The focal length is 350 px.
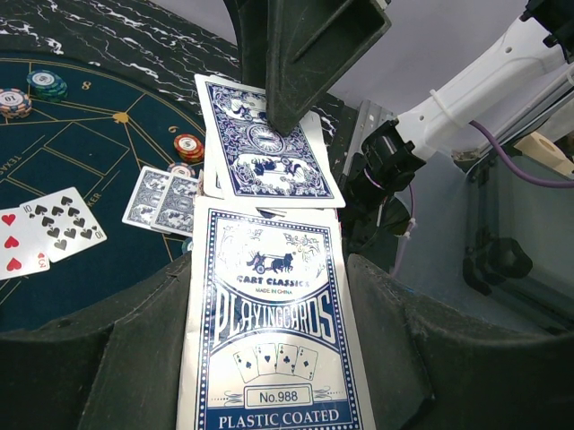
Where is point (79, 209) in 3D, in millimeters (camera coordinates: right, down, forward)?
(-250, -11, 433)

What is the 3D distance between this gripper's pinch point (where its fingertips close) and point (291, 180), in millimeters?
39

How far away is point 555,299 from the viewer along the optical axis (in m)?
0.554

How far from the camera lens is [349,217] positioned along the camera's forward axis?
22.92 inches

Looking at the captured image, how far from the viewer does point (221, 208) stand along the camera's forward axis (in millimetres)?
140

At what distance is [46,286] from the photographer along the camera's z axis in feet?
1.231

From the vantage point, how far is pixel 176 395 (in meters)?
0.110

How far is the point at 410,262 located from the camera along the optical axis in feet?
1.938

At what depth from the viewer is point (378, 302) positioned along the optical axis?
0.342 ft

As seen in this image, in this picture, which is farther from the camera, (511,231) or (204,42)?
(204,42)

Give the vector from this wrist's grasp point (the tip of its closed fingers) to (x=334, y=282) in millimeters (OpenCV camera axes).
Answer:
(24, 8, -8)

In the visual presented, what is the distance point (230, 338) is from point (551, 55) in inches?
18.43

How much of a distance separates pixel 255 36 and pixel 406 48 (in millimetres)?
593

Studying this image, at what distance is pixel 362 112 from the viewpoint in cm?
77.2

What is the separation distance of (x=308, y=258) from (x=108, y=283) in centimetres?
33.5

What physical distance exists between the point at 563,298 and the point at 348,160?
0.416 m

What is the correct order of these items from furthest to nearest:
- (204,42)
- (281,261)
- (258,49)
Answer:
(204,42) > (258,49) > (281,261)

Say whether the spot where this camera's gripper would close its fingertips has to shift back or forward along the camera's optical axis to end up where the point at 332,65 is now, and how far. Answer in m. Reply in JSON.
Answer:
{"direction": "forward", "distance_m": 0.036}

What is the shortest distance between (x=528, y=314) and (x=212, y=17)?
0.838 meters

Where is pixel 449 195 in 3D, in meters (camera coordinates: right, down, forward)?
(0.354, -0.046, 0.732)

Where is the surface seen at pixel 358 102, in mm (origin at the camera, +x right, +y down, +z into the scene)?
(180, -267, 809)

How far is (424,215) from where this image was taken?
66.9cm

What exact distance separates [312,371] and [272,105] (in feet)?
0.405

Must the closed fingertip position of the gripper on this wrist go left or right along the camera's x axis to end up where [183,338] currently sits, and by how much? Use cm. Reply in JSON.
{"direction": "left", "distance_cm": 3.1}

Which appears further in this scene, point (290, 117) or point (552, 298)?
point (552, 298)

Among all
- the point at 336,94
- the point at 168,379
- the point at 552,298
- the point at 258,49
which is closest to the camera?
the point at 168,379

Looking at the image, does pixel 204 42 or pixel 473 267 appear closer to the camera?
pixel 473 267
